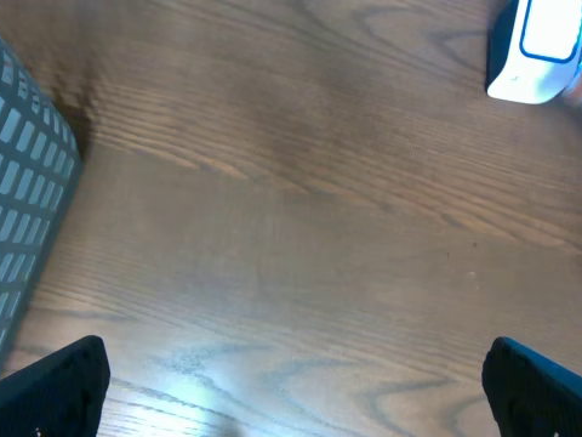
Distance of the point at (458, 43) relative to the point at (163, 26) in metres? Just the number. 0.388
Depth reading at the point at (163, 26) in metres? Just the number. 0.489
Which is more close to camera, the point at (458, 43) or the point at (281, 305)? point at (281, 305)
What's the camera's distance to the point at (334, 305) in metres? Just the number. 0.456
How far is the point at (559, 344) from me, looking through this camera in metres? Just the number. 0.475
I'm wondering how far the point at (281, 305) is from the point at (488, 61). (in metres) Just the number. 0.423
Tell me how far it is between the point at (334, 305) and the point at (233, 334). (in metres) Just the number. 0.119
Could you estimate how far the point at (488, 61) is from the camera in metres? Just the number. 0.526
